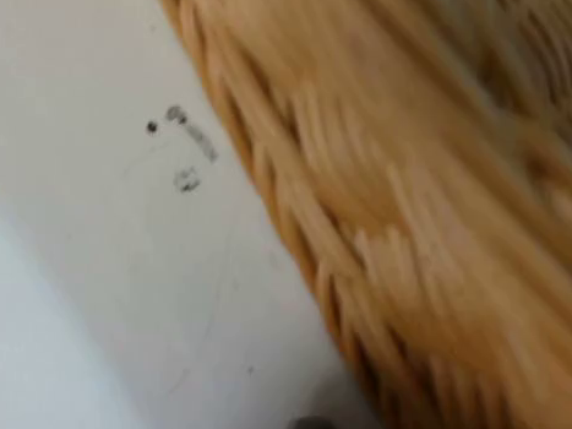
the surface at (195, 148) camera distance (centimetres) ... 13.3
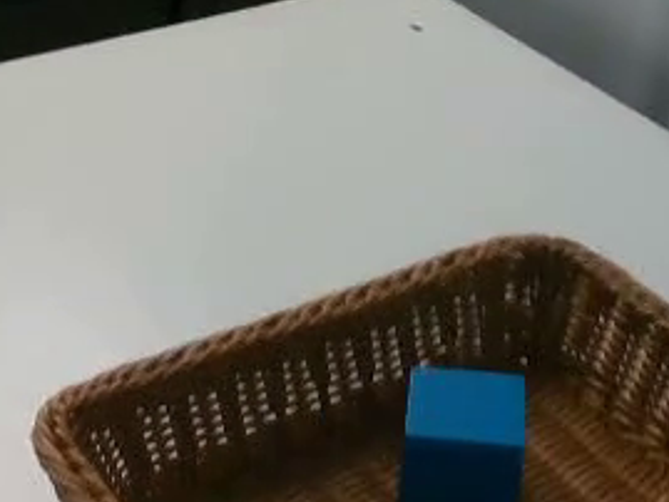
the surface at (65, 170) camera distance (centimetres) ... 89.9
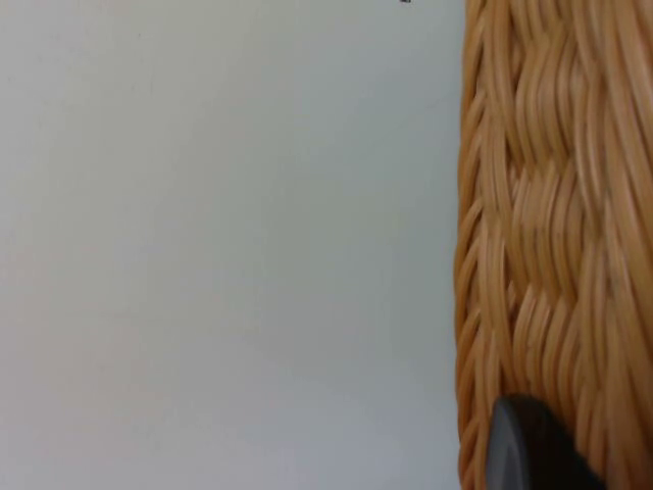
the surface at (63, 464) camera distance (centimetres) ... 23.1
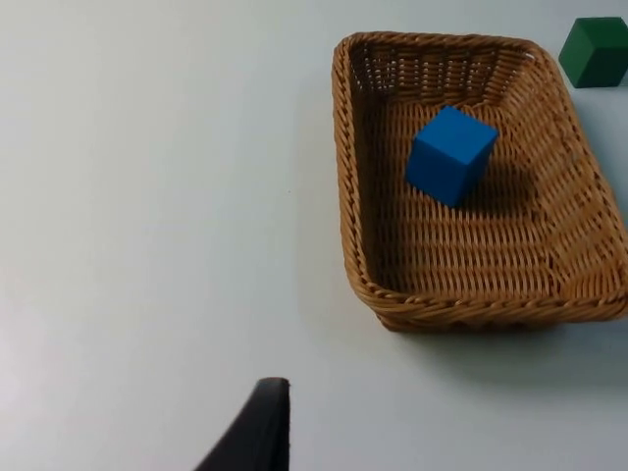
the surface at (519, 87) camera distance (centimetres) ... 56.8
